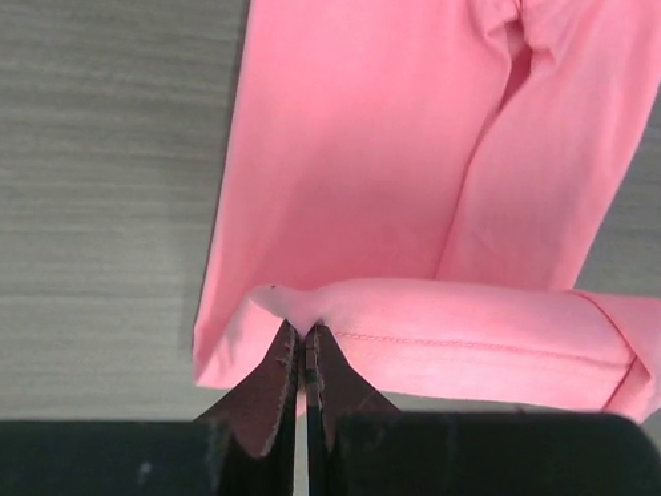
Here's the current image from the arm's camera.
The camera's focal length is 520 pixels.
### I want to know how far the pink t-shirt near (357,145) is from the camera.
Estimated at 24.9 cm.

### Give an estimate of the distance between the pink t-shirt near (357,145) and point (494,314).
Around 10.8 cm.

### Can you tell how far point (45,384) is from the camera?
Close to 25.9 cm.

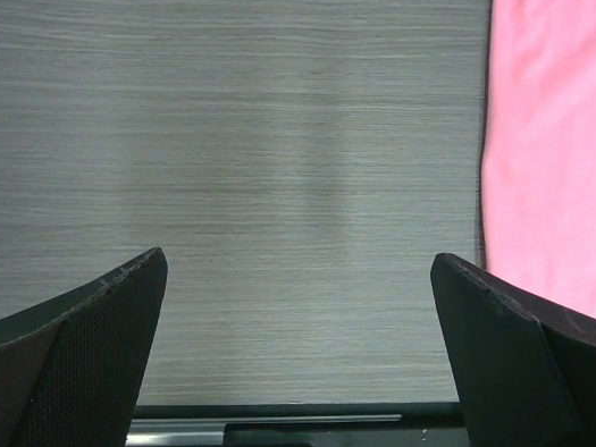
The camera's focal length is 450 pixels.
### I want to know how far the bare table near (233,159) is from the camera.
Estimated at 31.9 cm.

### Give an estimate of the distance between the bare table near (233,159) and point (565,326).
Around 26.4 cm.

### Can you tell how far point (386,160) is from the camera?
Close to 32.2 cm.

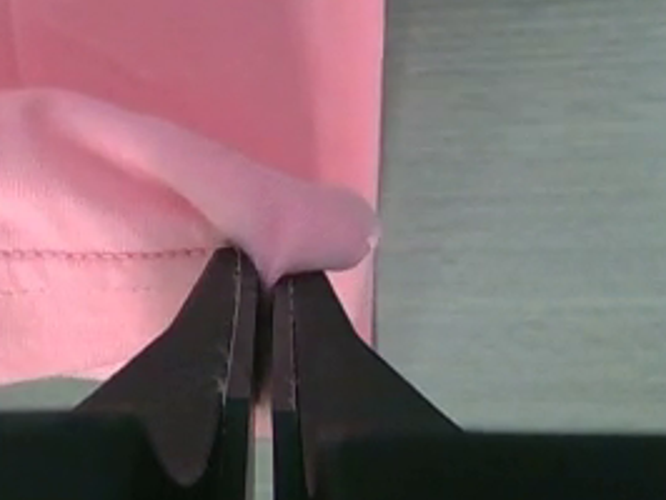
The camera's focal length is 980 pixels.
### I want to know how far point (439,318) is from the camera.
Estimated at 26.7 cm.

### Give an estimate of the distance between point (78,208) and point (542,348).
Around 15.7 cm.

### Can you tell how far point (471,408) is from the camera?
Close to 27.8 cm.

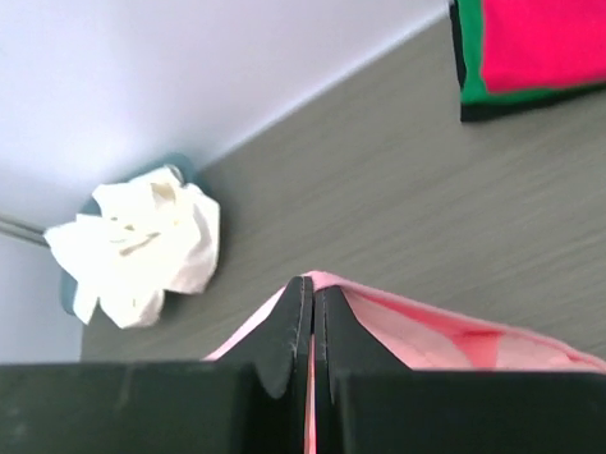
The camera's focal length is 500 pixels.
### I want to know how far the green shirt near (468,45) is from the camera.
Estimated at 63.1 cm.

### Give an estimate of the distance between the white shirts near (143,250) and the green shirt near (468,45).
Around 57.4 cm.

### Can you tell how far point (292,166) is from the camera?
Close to 82.3 cm.

